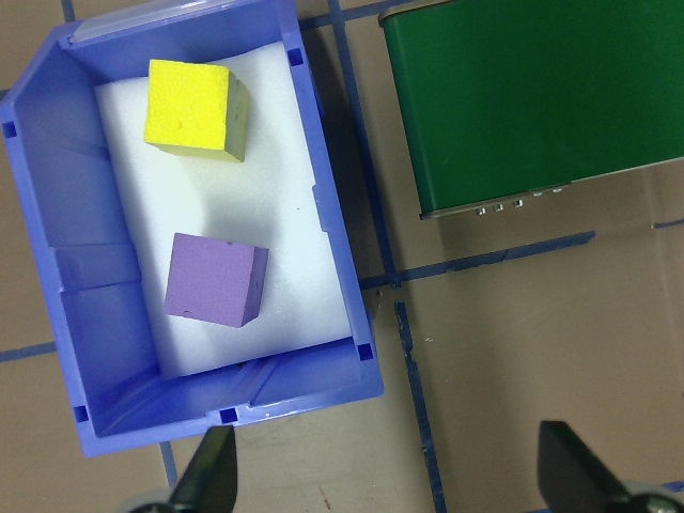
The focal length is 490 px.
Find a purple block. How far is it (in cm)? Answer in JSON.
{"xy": [216, 280], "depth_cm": 35.4}
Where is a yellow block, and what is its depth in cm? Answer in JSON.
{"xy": [196, 107], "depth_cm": 35.0}
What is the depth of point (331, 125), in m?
0.44
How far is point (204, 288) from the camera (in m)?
0.35
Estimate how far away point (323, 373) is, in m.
0.35
